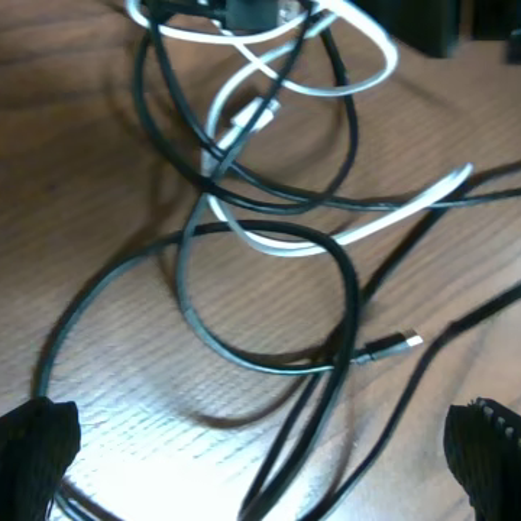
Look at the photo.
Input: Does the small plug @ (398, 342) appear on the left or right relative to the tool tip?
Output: Right.
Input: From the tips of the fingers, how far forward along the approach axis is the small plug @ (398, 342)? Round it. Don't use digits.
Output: Five inches.
